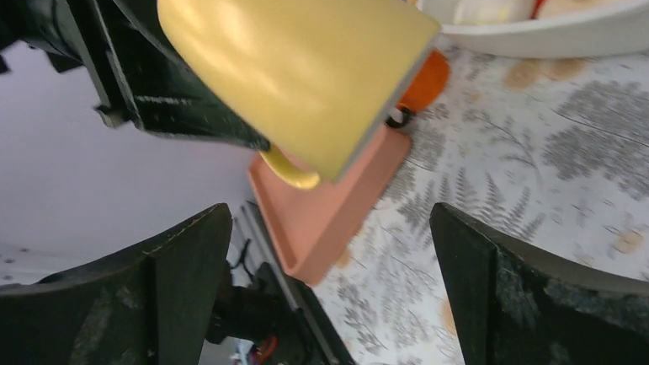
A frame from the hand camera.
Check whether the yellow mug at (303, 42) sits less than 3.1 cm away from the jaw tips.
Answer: no
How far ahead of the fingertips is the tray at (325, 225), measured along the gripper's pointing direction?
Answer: That'd be 15 cm.
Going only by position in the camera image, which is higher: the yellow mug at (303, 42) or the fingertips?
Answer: In the camera image, the yellow mug at (303, 42) appears higher than the fingertips.
